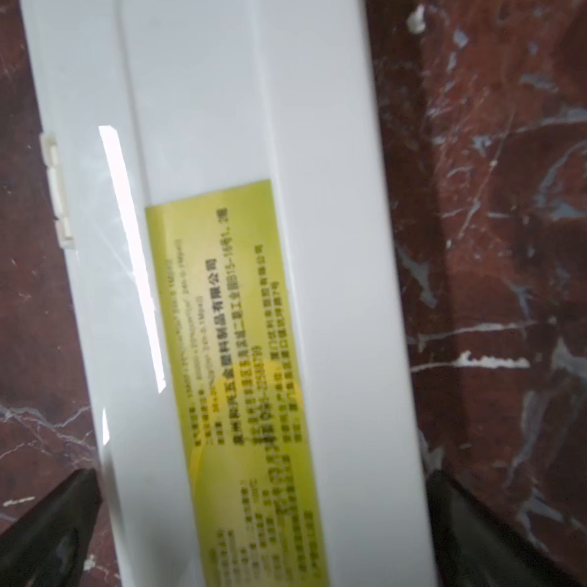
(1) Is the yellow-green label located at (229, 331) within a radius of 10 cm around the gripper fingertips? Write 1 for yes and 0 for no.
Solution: 1
